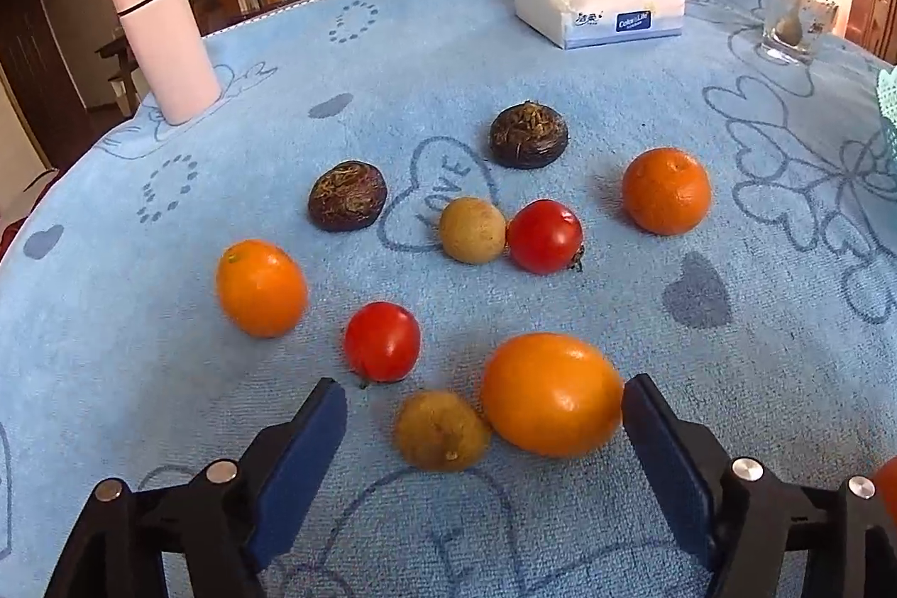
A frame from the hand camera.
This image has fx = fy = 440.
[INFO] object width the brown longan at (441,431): 1.1 inches
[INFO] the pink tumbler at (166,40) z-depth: 10.2 inches
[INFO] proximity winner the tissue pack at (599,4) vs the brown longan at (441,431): the brown longan
